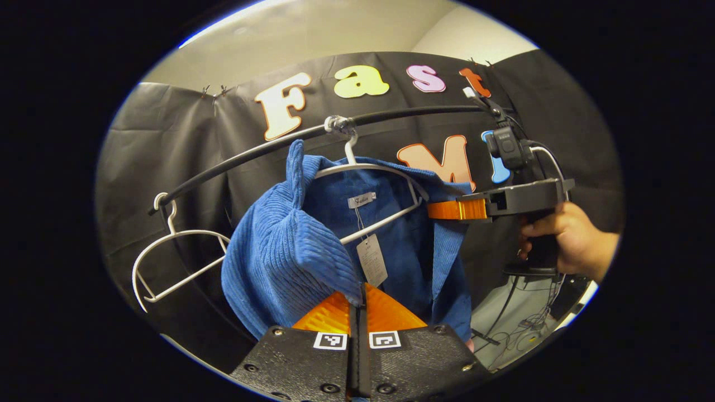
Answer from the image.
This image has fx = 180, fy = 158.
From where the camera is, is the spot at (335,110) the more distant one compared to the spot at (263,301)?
yes
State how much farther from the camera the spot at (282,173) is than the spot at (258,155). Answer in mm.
408mm
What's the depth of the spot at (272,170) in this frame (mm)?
623mm
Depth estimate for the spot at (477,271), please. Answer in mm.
650mm
